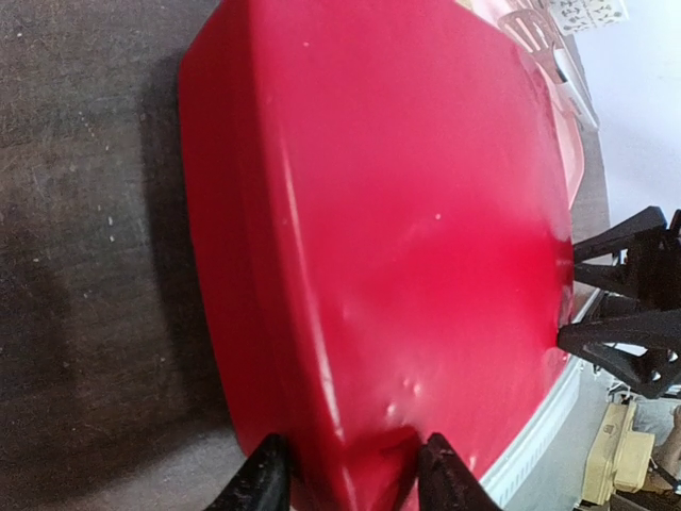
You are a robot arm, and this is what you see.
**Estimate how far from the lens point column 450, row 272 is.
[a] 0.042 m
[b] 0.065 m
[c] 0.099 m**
c

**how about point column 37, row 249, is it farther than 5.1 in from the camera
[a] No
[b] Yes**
a

